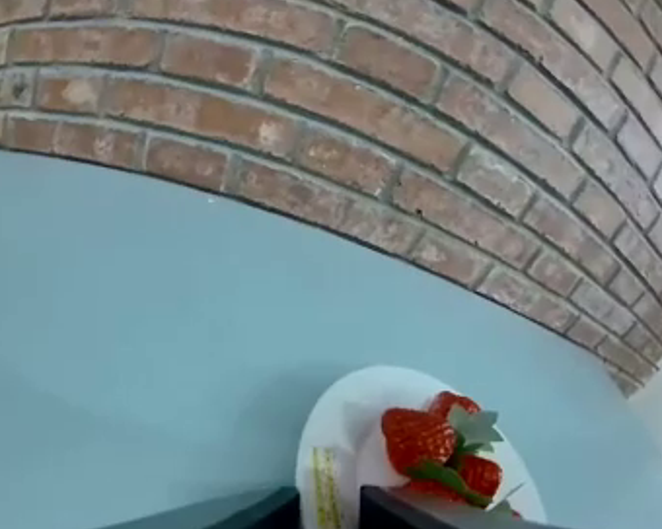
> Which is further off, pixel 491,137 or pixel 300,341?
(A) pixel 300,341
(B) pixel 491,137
(B)
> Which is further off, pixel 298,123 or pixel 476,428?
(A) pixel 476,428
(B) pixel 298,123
(B)
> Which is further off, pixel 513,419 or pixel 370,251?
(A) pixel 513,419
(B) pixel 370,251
(B)
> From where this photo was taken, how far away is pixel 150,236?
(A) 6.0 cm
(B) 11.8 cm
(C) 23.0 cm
(C)
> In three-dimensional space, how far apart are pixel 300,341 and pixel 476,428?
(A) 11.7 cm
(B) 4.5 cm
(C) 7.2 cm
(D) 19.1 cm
(A)
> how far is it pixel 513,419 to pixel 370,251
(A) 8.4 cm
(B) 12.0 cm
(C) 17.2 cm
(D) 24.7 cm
(D)
